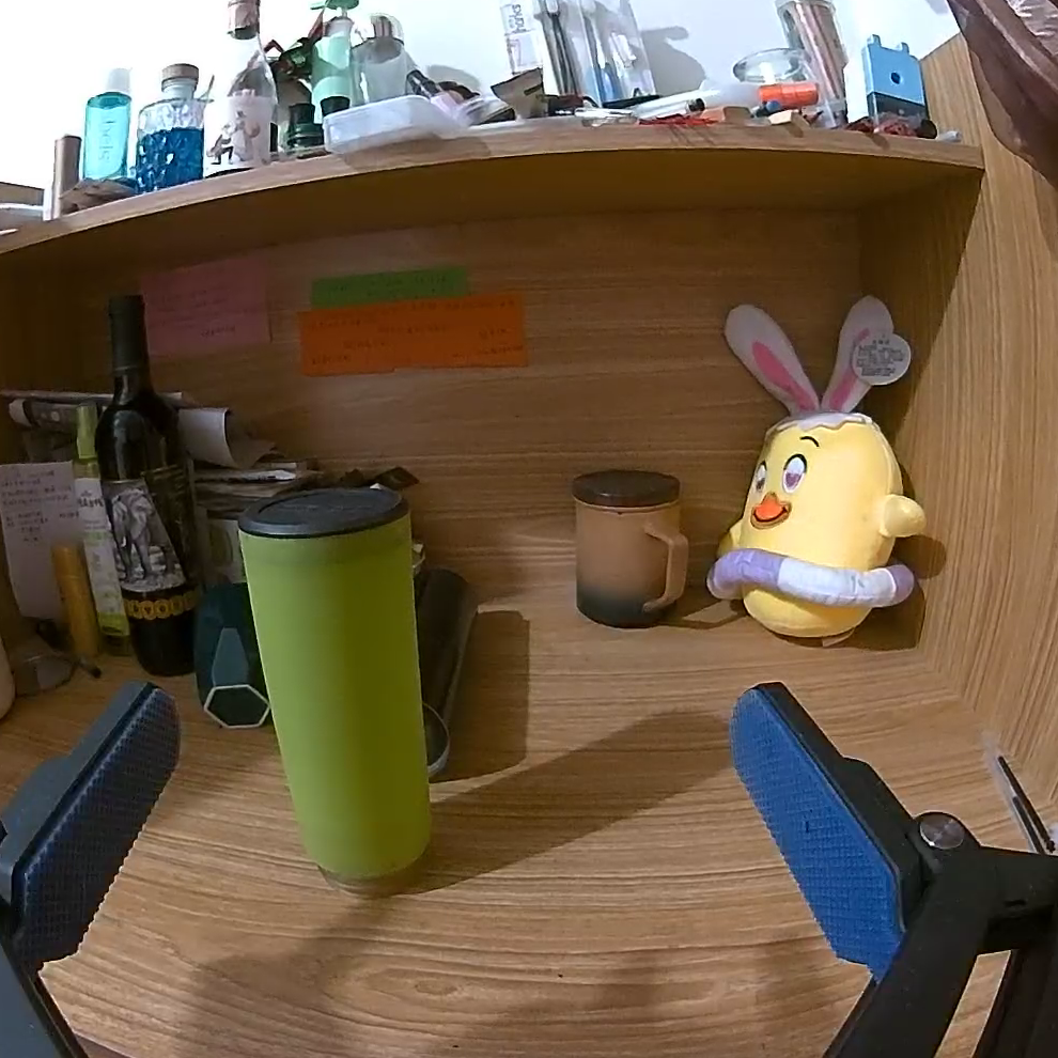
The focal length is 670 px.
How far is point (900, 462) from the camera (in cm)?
46.0
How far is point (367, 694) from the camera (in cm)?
24.3
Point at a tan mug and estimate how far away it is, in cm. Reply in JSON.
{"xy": [633, 555], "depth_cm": 51.0}
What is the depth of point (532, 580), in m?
0.631
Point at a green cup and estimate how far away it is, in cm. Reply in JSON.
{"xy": [324, 555], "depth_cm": 22.6}
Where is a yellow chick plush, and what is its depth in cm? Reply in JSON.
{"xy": [805, 555], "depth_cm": 42.7}
